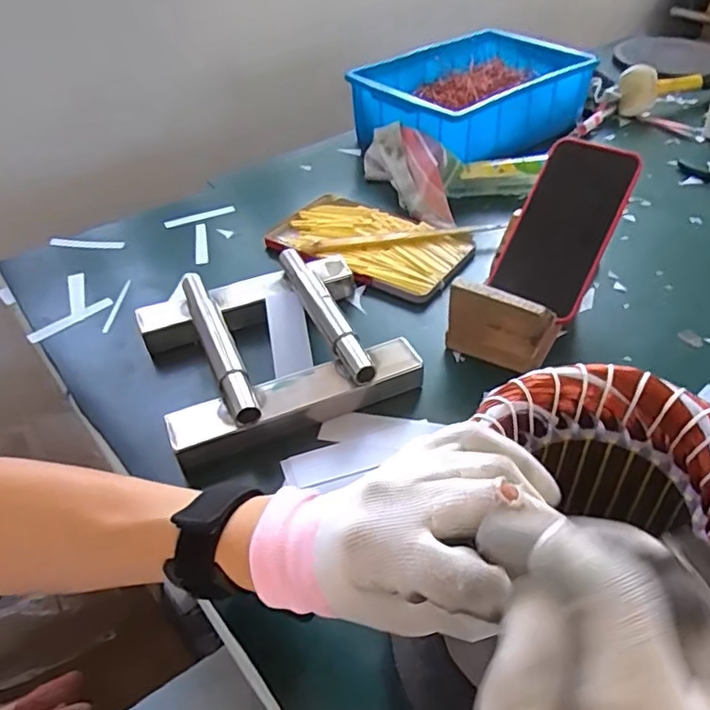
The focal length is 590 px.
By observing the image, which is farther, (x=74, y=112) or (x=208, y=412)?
(x=74, y=112)

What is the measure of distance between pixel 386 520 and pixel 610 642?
0.318 ft

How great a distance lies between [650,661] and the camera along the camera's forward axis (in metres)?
0.122

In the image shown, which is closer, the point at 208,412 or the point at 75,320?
the point at 208,412

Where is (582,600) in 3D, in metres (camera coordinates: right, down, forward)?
(0.054, 0.058, 0.133)

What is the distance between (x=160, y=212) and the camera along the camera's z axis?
2.284 ft

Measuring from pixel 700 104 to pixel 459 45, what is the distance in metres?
0.369

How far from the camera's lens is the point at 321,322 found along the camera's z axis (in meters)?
0.486

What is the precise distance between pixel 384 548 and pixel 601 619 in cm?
8.7

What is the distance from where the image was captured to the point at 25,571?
1.008 ft

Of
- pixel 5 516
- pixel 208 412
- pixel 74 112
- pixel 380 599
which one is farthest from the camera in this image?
pixel 74 112

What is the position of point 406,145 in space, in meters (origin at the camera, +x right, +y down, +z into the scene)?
(0.063, -0.246, 0.724)

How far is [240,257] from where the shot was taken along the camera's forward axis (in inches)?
24.99

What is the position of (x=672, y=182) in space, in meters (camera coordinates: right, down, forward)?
(0.389, -0.209, 0.721)

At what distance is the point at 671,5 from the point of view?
1.561 metres

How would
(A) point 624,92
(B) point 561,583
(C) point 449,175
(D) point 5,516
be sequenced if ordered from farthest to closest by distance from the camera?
(A) point 624,92
(C) point 449,175
(D) point 5,516
(B) point 561,583

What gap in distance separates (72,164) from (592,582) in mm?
1132

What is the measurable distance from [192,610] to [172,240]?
722mm

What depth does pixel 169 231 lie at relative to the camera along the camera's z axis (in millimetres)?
679

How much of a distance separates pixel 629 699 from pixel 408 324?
445 millimetres

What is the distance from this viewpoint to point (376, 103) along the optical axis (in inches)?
29.93

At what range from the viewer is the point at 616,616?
12.8 cm
